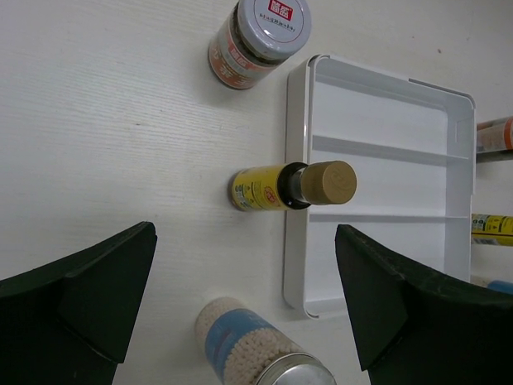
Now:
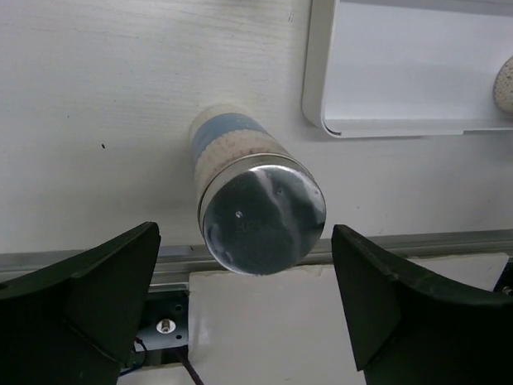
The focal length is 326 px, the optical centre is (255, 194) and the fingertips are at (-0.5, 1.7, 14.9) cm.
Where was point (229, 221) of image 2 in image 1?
out of view
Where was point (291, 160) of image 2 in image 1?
[309, 356]
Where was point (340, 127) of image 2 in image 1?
[317, 310]
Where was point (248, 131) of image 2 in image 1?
[265, 329]
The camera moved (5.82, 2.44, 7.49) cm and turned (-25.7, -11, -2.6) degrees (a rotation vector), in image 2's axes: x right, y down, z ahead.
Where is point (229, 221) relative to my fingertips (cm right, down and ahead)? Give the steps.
In image 1: out of view, so can't triangulate
Depth ~ 14.1 cm
Right of the camera = (x - centre x) * depth / focal length = (229 - 255) * 14.1 / 326 = -1.1 cm
Down from the camera = (y - centre y) * depth / focal length = (221 - 194) * 14.1 / 326 = 1.2 cm
Offset = (right, down, depth) - fingertips = (-1.1, 1.2, 14.1) - (-0.5, 1.7, 14.9) = (-0.6, -0.5, -0.8) cm
Between the fingers? yes
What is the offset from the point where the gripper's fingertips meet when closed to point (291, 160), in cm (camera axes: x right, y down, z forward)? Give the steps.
In image 1: (309, 356)
Lens distortion: small
With the camera's turn undone = (309, 356) rotated by (25.7, 11, 2.6) degrees = (363, 205)
Disparity in x = 363 - 291 = 72 px
Pixels from centre = 363 - 255 = 108 px
Depth = (focal length * move right - pixels from centre * move ahead) / disparity = (326 * 5.82 - 108 * 7.49) / 72 = (1897.32 - 808.92) / 72 = 1088.4 / 72 = 15.1 cm
Right of the camera = (x - centre x) * depth / focal length = (291 - 255) * 15.1 / 326 = 1.7 cm
Down from the camera = (y - centre y) * depth / focal length = (160 - 194) * 15.1 / 326 = -1.6 cm
Offset = (right, down, depth) - fingertips = (1.7, -1.6, 15.1) - (-0.5, 1.7, 14.9) = (2.2, -3.3, 0.2) cm
Between the fingers? no
